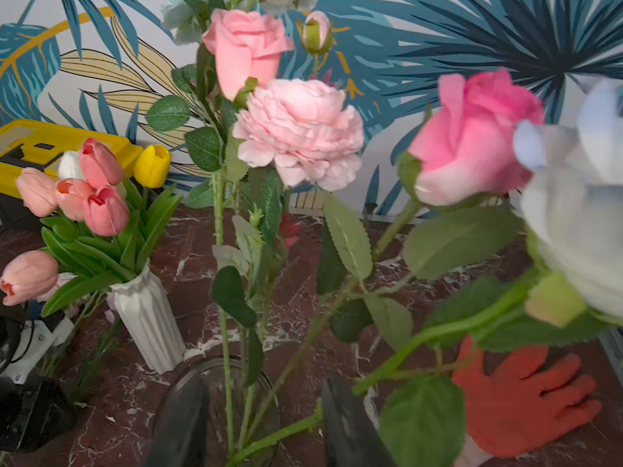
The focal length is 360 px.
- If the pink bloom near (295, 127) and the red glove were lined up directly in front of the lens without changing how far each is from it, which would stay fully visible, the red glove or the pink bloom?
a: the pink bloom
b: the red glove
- a
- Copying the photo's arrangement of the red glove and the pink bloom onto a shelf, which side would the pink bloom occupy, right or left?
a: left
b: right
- a
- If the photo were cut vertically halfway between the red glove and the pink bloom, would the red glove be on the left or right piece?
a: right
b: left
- a
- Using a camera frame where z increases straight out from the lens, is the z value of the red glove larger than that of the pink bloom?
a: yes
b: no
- a
